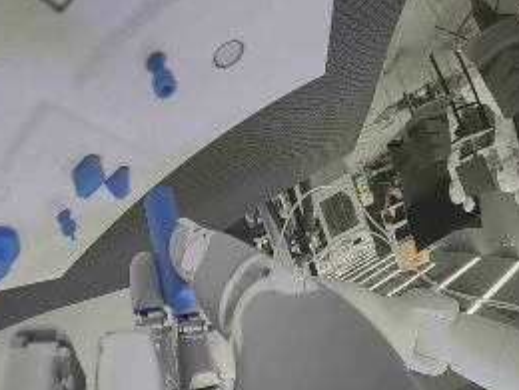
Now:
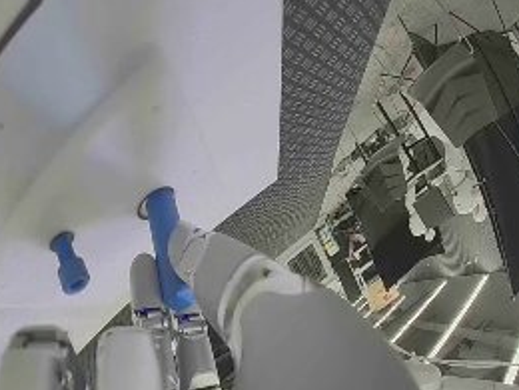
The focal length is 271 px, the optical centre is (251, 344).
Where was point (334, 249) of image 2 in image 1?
[369, 199]
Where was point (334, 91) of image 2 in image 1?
[379, 3]
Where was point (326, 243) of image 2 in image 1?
[362, 191]
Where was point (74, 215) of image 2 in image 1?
[170, 40]
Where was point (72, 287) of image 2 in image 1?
[163, 91]
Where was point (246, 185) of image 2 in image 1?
[299, 67]
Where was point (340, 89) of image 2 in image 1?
[384, 2]
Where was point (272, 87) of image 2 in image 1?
out of view
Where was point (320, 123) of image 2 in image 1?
[366, 29]
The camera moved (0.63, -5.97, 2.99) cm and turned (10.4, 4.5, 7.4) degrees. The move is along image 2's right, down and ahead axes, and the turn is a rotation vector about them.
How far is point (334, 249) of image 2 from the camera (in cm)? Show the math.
Same point in image 1: (369, 199)
Lens distortion: too large to triangulate
Depth: about 303.0 cm
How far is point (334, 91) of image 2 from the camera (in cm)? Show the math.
Same point in image 1: (379, 3)
Lens distortion: too large to triangulate
Depth: about 14.1 cm
